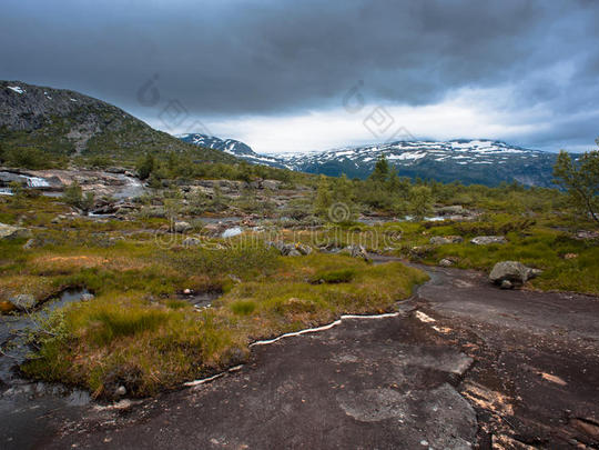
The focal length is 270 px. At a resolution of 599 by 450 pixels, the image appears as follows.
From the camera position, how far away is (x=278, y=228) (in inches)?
1830

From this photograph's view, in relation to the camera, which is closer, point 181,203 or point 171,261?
point 171,261

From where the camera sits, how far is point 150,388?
6487 millimetres

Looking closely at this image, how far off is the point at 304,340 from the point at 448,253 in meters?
21.5

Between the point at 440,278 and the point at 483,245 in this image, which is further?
the point at 483,245

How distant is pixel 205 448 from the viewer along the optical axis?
4.94m

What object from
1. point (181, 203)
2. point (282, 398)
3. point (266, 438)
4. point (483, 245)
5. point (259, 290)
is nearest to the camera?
point (266, 438)

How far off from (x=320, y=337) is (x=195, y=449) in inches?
217

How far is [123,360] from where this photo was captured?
700cm

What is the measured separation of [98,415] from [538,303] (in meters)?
18.1

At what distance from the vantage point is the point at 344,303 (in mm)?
12513

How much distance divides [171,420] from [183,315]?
4.28 metres

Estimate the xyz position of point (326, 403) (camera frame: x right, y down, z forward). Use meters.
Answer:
(0.60, 4.08, 6.17)

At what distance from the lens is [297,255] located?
78.7ft

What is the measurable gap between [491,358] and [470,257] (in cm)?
1815

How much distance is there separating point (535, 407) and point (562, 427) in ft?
1.91

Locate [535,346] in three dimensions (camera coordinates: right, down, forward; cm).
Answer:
(753, 390, 909)

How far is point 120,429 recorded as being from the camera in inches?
211

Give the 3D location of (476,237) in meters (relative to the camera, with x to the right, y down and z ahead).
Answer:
(18.02, 1.29, 28.70)

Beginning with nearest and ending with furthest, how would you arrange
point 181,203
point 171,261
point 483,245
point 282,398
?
point 282,398
point 171,261
point 483,245
point 181,203

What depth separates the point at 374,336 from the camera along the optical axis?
998 cm

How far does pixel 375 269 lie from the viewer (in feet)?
61.7
